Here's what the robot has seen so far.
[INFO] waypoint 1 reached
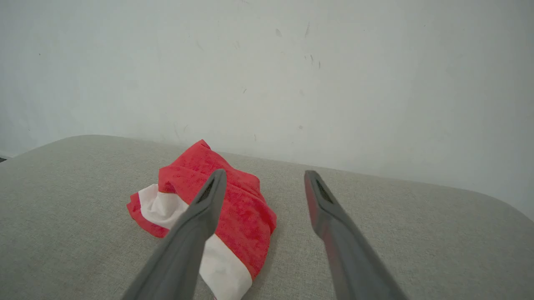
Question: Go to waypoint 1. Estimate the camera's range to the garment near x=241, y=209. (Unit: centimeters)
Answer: 22

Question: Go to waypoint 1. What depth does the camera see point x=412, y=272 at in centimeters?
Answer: 22

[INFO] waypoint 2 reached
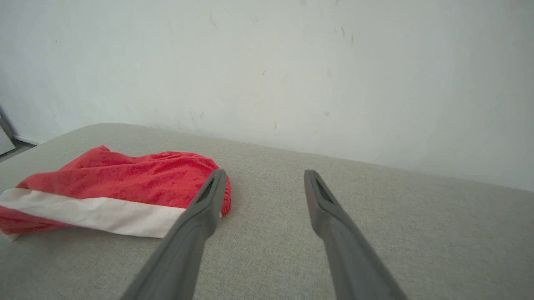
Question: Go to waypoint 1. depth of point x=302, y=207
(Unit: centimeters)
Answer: 30

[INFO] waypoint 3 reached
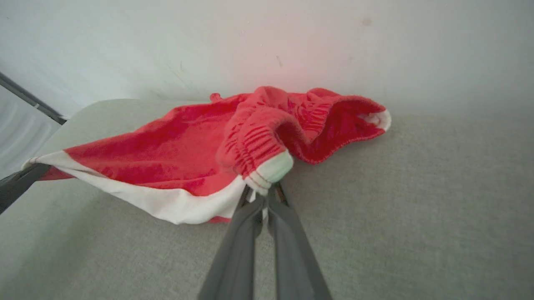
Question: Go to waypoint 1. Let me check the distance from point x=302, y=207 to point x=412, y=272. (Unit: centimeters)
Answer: 14

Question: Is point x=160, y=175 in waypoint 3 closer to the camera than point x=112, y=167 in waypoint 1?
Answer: Yes

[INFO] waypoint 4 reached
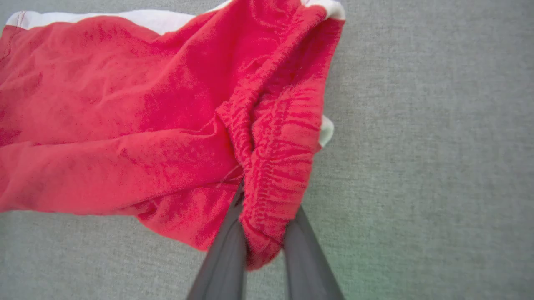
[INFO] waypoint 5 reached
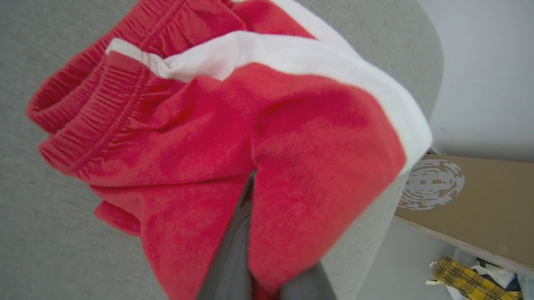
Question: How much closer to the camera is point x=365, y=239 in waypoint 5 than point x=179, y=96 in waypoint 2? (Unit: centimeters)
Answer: 32

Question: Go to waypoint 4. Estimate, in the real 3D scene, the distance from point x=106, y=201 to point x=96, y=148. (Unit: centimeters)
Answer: 3

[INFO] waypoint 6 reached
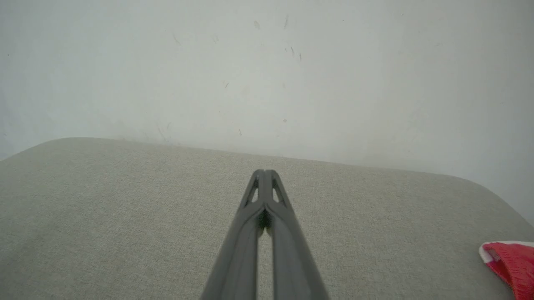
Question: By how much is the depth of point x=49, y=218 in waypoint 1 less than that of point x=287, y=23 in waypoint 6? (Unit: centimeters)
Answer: 16

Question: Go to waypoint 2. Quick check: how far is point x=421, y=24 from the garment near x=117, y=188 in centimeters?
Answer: 51

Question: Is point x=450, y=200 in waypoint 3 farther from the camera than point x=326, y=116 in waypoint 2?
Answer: No

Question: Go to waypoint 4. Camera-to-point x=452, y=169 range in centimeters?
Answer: 11

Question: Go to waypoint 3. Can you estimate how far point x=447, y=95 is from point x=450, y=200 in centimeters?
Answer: 19

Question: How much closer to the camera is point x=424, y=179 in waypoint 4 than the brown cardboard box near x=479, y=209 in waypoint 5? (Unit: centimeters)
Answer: 38

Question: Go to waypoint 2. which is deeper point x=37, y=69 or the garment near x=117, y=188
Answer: point x=37, y=69

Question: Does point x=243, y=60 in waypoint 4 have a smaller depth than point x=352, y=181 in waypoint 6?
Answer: Yes

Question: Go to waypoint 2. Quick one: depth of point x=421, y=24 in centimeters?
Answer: 33

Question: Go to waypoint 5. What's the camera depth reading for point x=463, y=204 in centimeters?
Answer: 52

